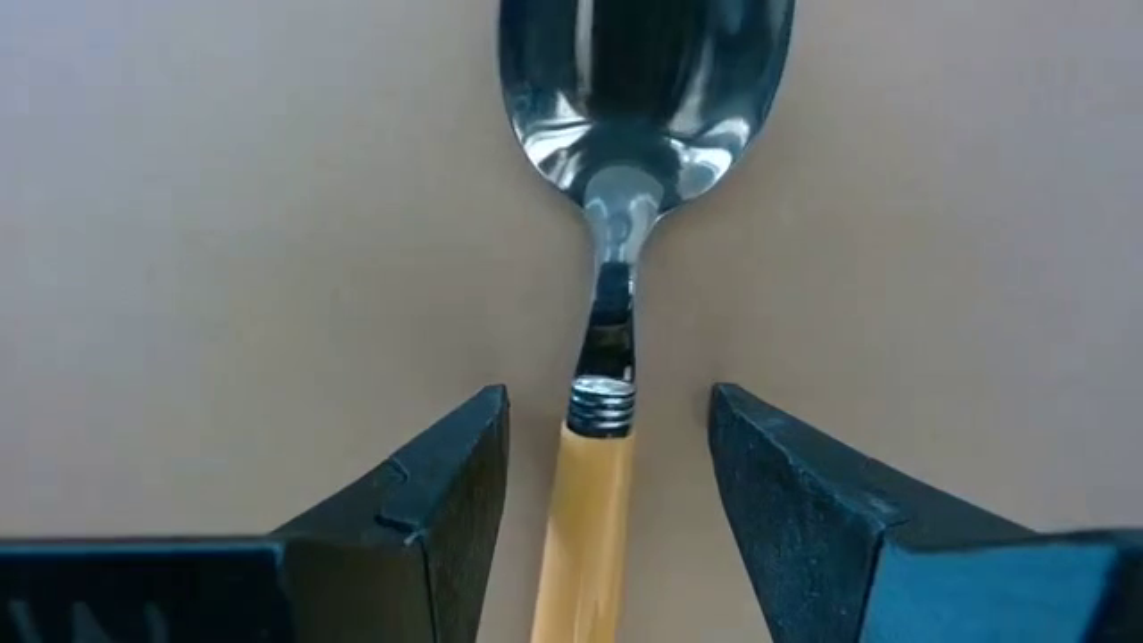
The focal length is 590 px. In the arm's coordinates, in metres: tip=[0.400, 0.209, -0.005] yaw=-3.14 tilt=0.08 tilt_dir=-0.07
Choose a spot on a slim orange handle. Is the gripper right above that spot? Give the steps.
Slim orange handle: at (597, 483)
Where the gripper would land: (623, 422)
Gap right in the image ≈ -0.005 m
Gap up in the image ≈ -0.008 m
Image right, in the arm's axes = (cos(yaw), sin(yaw)) = (cos(-3.14), sin(-3.14)) = (-1.000, -0.002)
Image up, in the arm's axes = (-sin(yaw), cos(yaw)) = (0.002, -1.000)
Move = gap right × image right + gap up × image up = -0.005 × (-1.000, -0.002) + (-0.008) × (0.002, -1.000) = (0.005, 0.008) m
New position = tip + move = (0.400, 0.209) + (0.005, 0.008) = (0.405, 0.217) m
Length of the move = √(0.005² + 0.008²) = 0.009 m
Lined up (within 0.02 m)? 0.009 < 0.02, so yes
